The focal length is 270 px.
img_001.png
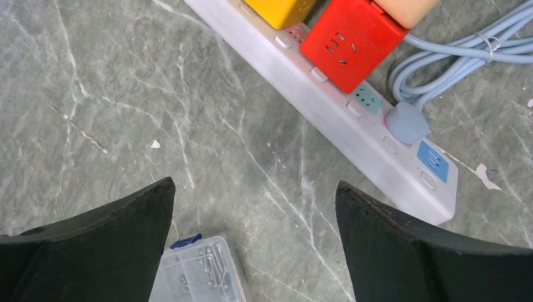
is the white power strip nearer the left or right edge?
right

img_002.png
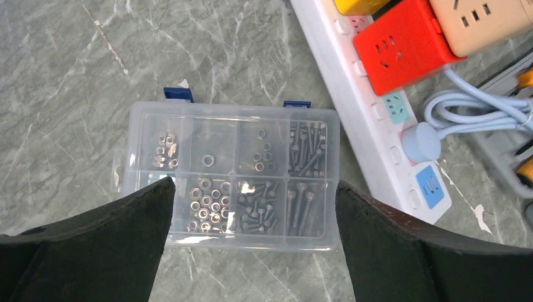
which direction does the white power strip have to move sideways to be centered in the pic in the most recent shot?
left

